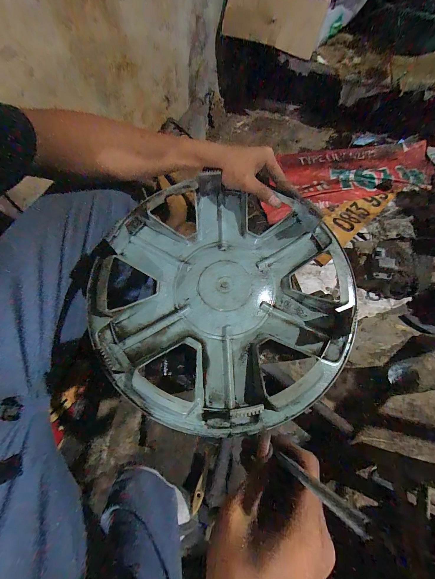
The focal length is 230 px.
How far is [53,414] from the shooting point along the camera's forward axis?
443 mm

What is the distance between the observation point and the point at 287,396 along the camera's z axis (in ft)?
0.85

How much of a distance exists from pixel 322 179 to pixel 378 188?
0.27 metres

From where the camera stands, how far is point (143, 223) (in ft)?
1.18

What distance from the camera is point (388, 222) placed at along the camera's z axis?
892 mm

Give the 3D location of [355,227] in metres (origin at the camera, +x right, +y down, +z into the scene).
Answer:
(0.551, -0.247, 0.890)

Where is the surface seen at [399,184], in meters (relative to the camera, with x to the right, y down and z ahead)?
(0.819, -0.472, 0.993)

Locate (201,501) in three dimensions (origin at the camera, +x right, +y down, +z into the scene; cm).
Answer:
(-3.5, 48.2, 54.2)

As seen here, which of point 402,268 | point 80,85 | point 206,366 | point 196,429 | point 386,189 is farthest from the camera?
point 386,189

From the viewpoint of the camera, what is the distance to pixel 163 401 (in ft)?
0.87

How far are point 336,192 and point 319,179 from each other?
0.315 ft

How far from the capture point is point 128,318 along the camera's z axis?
0.32 m

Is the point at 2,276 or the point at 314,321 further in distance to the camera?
the point at 2,276

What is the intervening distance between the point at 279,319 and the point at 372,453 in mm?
565

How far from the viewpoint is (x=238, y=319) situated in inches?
12.50

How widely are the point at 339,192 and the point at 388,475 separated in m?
1.01

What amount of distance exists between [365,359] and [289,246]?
1.864 feet

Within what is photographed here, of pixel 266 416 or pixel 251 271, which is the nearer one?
pixel 266 416

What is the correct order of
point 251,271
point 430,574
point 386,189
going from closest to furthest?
1. point 251,271
2. point 430,574
3. point 386,189

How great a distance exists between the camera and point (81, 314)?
0.41m

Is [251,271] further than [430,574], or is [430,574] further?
[430,574]

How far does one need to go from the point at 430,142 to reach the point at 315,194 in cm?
60.9

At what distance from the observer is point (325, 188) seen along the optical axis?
3.342 feet
